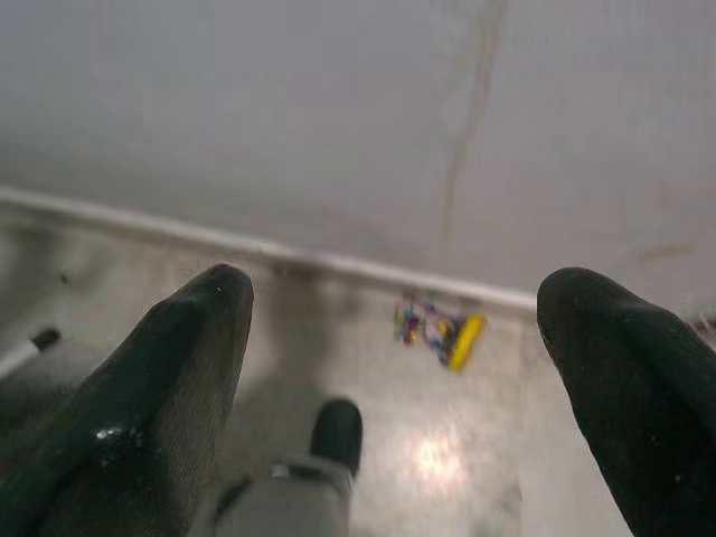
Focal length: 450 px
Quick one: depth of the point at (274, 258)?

about 614 mm

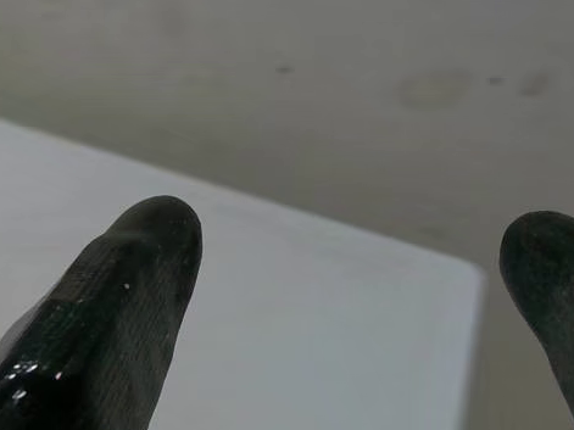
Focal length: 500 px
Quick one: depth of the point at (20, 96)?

about 906 mm

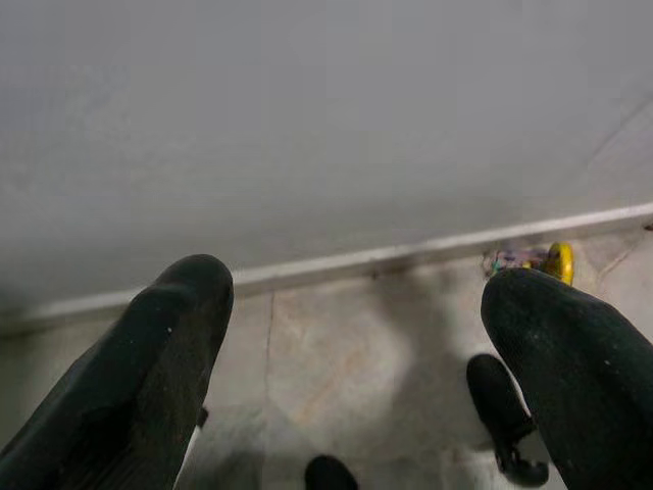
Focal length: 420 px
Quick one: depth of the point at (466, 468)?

about 604 mm

